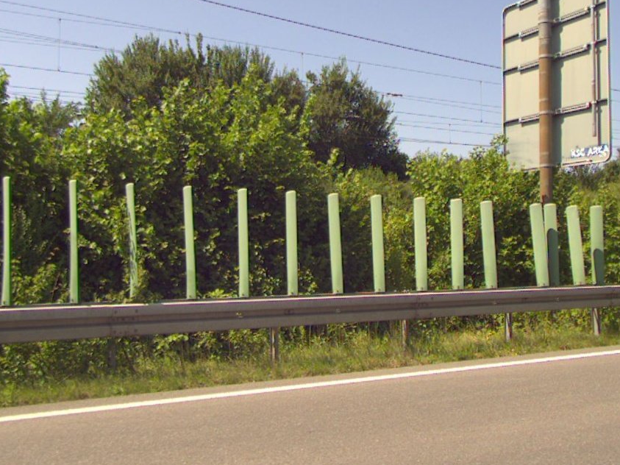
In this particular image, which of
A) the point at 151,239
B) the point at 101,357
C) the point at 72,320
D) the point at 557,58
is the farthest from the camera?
the point at 557,58

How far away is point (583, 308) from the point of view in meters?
12.5

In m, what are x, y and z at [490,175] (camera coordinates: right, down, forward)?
(3.43, -1.05, 14.31)

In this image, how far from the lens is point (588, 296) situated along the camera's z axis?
11310mm

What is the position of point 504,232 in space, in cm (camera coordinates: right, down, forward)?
(357, -1, 1385)

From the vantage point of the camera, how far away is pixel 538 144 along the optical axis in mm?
13579

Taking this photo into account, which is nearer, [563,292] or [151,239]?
[151,239]

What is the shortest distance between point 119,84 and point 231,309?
37.5 m

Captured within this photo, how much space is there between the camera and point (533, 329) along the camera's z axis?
36.6ft

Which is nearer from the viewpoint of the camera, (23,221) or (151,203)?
(23,221)

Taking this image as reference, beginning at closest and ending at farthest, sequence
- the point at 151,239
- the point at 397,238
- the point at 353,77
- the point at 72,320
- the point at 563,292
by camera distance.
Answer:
1. the point at 72,320
2. the point at 151,239
3. the point at 563,292
4. the point at 397,238
5. the point at 353,77

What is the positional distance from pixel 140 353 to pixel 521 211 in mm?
8458

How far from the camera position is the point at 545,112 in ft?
44.5

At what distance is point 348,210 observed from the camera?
41.3ft

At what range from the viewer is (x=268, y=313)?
8059 millimetres

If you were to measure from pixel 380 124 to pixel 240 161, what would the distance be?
41.7 m

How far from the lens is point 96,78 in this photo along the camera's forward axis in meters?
44.6

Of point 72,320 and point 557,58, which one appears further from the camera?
point 557,58

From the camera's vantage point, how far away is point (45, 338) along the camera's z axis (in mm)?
7280

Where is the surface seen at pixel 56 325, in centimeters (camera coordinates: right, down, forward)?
(-242, 85, 672)

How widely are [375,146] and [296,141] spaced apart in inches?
1688

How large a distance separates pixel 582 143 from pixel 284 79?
1503 inches

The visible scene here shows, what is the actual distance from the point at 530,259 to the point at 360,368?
4.60 m
